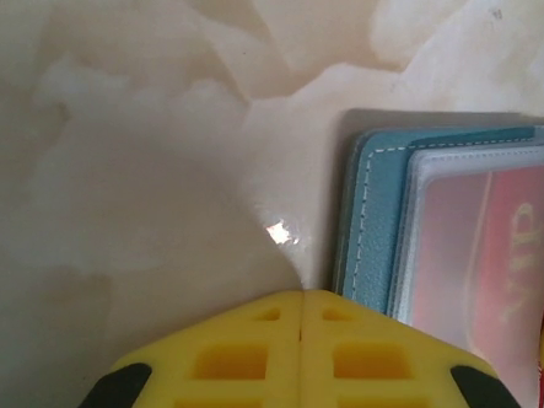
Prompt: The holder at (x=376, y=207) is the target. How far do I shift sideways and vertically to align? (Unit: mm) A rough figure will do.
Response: 14 mm to the right; 21 mm up

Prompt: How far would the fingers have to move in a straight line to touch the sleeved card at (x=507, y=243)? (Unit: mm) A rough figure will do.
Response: 52 mm

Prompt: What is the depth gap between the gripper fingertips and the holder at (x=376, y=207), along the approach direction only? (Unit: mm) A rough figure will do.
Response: 6 mm

